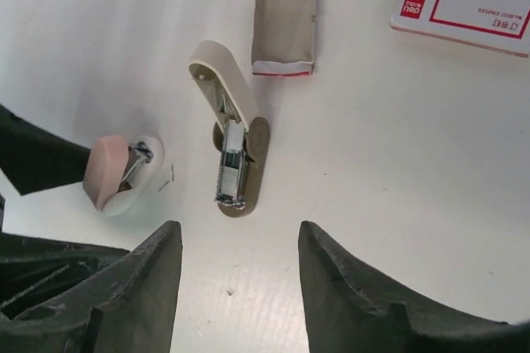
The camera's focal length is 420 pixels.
Relative to the hand, does the white red-printed box at x=474, y=2 fall on the left or right?
Right
8 cm forward along the gripper axis — would that still leave it short of the white red-printed box at x=474, y=2? Answer yes or no.
Yes
